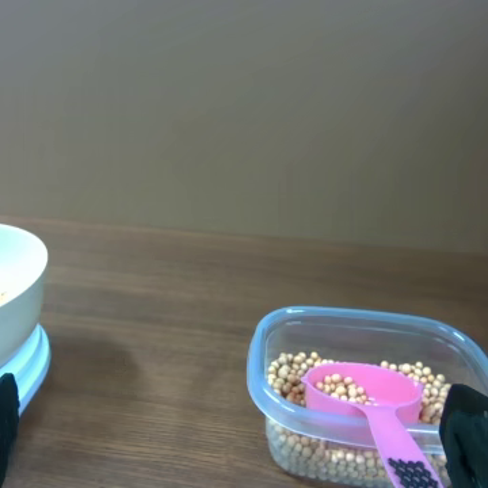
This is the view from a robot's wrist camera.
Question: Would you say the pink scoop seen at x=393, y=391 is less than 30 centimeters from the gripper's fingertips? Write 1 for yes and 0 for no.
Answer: 1

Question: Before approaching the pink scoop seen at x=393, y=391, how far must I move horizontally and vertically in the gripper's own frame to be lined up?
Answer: 11.1 centimeters right, 14.8 centimeters down

